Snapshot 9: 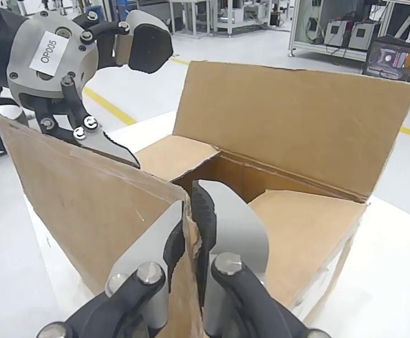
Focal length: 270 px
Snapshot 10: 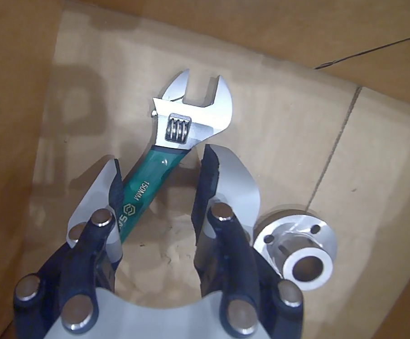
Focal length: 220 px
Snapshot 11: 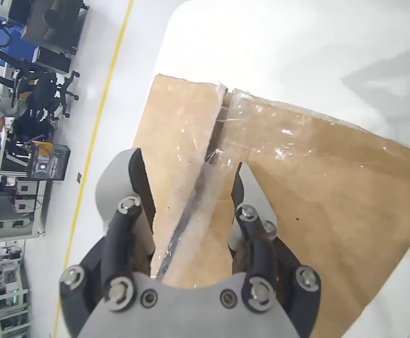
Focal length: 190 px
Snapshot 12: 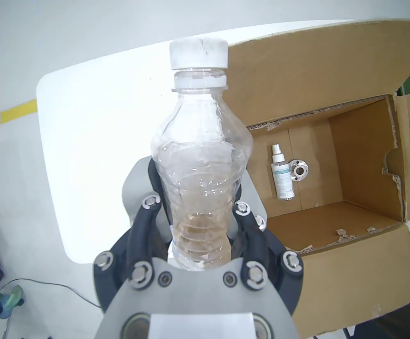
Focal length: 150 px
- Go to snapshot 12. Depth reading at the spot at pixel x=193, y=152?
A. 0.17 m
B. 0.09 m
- B. 0.09 m
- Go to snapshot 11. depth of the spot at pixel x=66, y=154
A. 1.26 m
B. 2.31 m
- B. 2.31 m
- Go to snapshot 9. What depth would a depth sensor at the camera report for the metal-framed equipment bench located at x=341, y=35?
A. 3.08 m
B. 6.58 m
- A. 3.08 m
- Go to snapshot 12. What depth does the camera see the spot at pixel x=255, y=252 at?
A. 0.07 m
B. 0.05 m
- A. 0.07 m
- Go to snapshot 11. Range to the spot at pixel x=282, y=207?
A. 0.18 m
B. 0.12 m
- B. 0.12 m
